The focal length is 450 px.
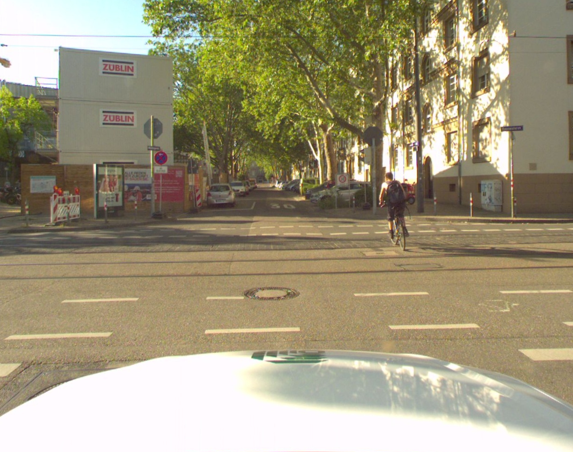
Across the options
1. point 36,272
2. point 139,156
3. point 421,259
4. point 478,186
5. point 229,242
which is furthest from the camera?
point 139,156

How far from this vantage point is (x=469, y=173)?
22701mm

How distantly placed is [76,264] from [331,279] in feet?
16.7

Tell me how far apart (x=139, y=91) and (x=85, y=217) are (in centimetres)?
857

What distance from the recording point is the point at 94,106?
2413cm

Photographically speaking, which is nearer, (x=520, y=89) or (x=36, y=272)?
(x=36, y=272)

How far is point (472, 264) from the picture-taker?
8.38 metres

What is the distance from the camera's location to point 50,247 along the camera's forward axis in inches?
452

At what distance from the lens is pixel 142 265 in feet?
28.6

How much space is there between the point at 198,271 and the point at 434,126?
876 inches

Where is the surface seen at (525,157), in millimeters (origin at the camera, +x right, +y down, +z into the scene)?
(9990, -2881, 18796)

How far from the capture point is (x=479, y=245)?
10.7 metres

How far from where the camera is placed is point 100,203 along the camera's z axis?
63.9ft

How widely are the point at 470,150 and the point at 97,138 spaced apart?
777 inches

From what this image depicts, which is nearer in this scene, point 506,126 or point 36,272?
point 36,272

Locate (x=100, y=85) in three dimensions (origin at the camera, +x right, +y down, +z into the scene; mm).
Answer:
(-10354, -7654, 24096)

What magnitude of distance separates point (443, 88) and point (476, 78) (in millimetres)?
3750

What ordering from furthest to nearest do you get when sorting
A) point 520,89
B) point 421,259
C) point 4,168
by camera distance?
point 4,168 → point 520,89 → point 421,259

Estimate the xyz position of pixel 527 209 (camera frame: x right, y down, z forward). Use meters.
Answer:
(10.01, -0.72, 18.95)

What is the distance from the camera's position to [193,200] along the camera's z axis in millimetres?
24175

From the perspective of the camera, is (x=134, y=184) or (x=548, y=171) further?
(x=134, y=184)

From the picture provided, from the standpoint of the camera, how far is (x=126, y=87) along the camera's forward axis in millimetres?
24611

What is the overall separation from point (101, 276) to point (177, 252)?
289 cm
